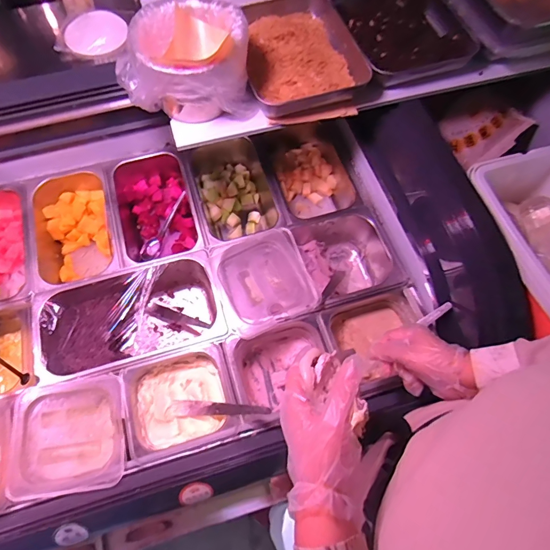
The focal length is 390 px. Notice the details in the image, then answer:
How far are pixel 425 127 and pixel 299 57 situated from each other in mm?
253

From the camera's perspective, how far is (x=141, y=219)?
0.841 metres

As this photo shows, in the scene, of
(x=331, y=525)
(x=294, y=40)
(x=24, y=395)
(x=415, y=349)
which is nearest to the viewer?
(x=331, y=525)

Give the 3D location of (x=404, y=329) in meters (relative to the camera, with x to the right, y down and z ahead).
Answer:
(0.183, 0.077, 0.567)

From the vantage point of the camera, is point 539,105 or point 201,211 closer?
point 201,211

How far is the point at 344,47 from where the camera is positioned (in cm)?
67.9

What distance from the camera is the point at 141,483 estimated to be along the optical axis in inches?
22.42

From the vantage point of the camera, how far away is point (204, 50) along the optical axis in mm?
626

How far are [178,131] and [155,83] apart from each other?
0.091m

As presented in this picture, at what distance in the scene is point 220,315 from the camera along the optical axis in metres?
0.680

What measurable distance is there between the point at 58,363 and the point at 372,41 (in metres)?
0.814

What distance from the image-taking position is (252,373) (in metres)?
0.743

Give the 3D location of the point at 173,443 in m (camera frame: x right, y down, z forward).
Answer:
(-0.170, 0.279, 0.638)

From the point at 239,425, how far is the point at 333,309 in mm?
260

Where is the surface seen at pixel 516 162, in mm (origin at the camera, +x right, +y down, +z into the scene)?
(444, -208, 747)

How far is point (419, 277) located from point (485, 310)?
0.117m

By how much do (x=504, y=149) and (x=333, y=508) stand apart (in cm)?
85.1

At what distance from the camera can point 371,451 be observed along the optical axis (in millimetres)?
490

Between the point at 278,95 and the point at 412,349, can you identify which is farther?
the point at 278,95

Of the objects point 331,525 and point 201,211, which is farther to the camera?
point 201,211

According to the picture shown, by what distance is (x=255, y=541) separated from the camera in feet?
4.112

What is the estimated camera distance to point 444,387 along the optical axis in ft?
1.635

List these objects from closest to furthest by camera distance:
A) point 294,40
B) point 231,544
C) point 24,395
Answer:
point 24,395
point 294,40
point 231,544
